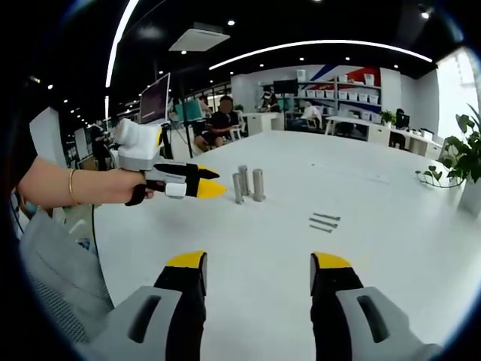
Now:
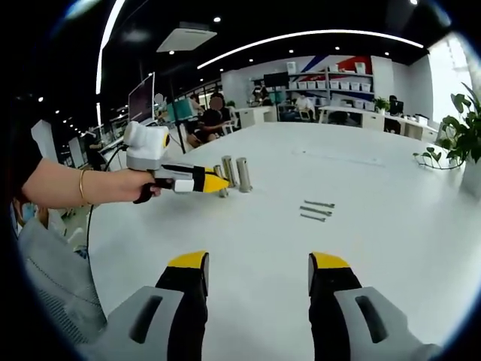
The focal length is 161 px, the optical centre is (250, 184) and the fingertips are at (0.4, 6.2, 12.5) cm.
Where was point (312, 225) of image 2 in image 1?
[319, 235]
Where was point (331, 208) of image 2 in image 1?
[337, 221]
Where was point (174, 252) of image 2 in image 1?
[176, 252]
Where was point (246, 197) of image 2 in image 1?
[259, 206]
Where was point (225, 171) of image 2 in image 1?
[241, 180]
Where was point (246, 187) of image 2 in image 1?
[259, 196]
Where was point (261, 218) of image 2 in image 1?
[273, 227]
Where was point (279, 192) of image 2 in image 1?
[290, 203]
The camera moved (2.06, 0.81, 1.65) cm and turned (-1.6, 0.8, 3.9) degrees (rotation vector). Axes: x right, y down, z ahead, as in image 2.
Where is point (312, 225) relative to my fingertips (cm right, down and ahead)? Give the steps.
Match in image 1: (319, 235)
Lens distortion: small
With the camera's turn undone = (319, 235) rotated by (1.6, -0.8, -3.9) degrees = (319, 225)
Parallax in x = 319 - 312 = 7 px, too small to triangulate
Depth by eye ≈ 21.0 cm
Right of the camera ≈ 8.8 cm
Down from the camera ≈ 5.8 cm
From the fingertips = (right, down, depth) - fingertips = (8.8, 5.8, 21.0) - (0.4, 6.2, 12.5) = (8.4, -0.4, 8.5) cm
Is that point where the fingertips would close? no
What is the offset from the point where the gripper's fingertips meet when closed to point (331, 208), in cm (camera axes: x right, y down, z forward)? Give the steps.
Match in image 1: (337, 221)
Lens distortion: too large to triangulate
Depth by eye ≈ 23.3 cm
Right of the camera ≈ 13.0 cm
Down from the camera ≈ 3.9 cm
From the fingertips = (right, down, depth) - fingertips = (13.0, 3.9, 23.3) - (0.4, 6.2, 12.5) = (12.6, -2.3, 10.8) cm
Is that point where the fingertips would close? no
